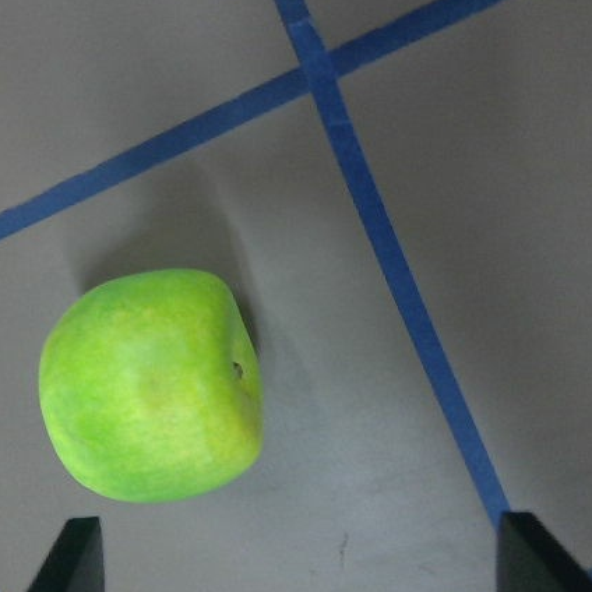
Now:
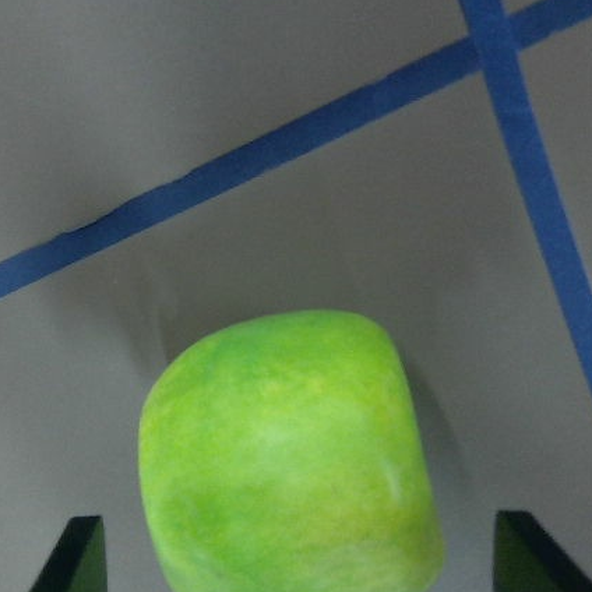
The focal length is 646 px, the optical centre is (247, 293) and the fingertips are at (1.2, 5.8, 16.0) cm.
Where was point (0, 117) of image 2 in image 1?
out of view
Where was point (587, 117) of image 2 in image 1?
[396, 130]
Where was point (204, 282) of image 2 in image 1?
[115, 249]
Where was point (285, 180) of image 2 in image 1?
[171, 173]
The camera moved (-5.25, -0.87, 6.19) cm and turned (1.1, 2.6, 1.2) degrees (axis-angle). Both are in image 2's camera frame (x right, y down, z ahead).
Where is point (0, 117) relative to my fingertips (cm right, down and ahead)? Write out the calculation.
In image 1: out of view, so can't triangulate
Depth by eye ~ 18.3 cm
Right of the camera = (x - centre x) * depth / focal length = (0 - 247) * 18.3 / 646 = -7.0 cm
Down from the camera = (y - centre y) * depth / focal length = (117 - 293) * 18.3 / 646 = -5.0 cm
From the fingertips = (right, down, depth) - fingertips = (-7.0, -5.0, 18.3) - (1.2, 5.8, 16.0) = (-8.2, -10.8, 2.3) cm
Between the fingers? no
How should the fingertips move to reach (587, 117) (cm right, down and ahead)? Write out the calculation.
In image 1: (396, 130)
Lens distortion: small
Without the rotation = (396, 130) rotated by (-1.1, -2.6, -1.2) degrees = (362, 142)
Parallax in x = 362 - 587 = -225 px
Pixels from centre = 362 - 247 = 115 px
Depth = (focal length * move right - pixels from centre * move ahead) / parallax = (646 * (-5.25) - 115 * 6.19) / (-225) = (-3391.5 - 711.85) / (-225) = -4103.35 / (-225) = 18.2 cm
Right of the camera = (x - centre x) * depth / focal length = (587 - 247) * 18.2 / 646 = 9.6 cm
Down from the camera = (y - centre y) * depth / focal length = (117 - 293) * 18.2 / 646 = -5.0 cm
From the fingertips = (right, down, depth) - fingertips = (9.6, -5.0, 18.2) - (1.2, 5.8, 16.0) = (8.4, -10.8, 2.2) cm
Between the fingers? no
